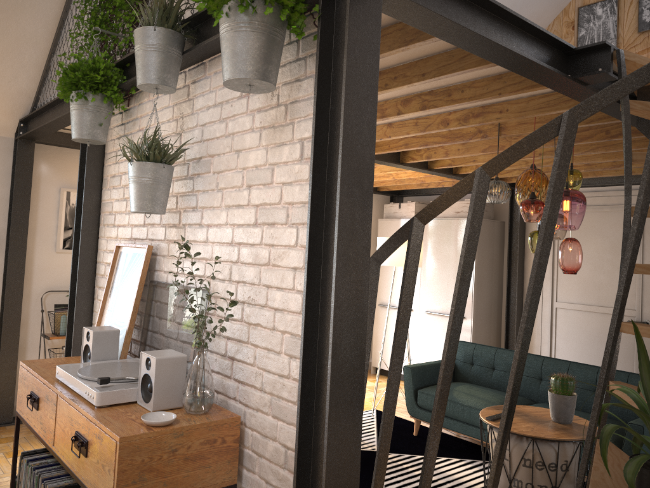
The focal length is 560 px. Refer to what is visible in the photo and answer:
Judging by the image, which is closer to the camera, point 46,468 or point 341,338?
point 341,338

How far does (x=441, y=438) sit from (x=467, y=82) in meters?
3.20

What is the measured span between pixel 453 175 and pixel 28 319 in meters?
4.09

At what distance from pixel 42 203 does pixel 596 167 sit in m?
4.86

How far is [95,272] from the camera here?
3.29m

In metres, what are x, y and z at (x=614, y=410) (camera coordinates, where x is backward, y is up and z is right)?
(-4.12, -1.39, 2.12)

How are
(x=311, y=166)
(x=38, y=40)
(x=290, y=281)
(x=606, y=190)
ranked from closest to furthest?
(x=311, y=166) → (x=290, y=281) → (x=38, y=40) → (x=606, y=190)

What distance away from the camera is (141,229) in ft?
9.24

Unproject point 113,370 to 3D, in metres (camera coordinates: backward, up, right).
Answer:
(-2.26, -0.60, -0.85)

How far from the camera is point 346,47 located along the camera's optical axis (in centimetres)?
158

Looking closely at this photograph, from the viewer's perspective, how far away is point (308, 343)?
1644 millimetres

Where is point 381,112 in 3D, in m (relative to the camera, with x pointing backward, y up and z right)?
(-3.46, 0.66, 0.35)

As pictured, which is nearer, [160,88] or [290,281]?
[290,281]

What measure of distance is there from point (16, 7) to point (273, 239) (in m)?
3.25

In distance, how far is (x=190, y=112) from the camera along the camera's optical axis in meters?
2.50

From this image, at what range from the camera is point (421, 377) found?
4937mm

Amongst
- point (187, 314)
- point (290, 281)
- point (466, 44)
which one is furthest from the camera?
point (187, 314)

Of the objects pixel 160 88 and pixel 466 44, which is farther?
pixel 160 88

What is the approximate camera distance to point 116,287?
2.82 meters

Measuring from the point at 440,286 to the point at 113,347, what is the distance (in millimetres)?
4613

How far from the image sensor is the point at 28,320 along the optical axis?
486 cm

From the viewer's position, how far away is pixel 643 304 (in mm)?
5361

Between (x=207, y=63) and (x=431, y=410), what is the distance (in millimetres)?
3495
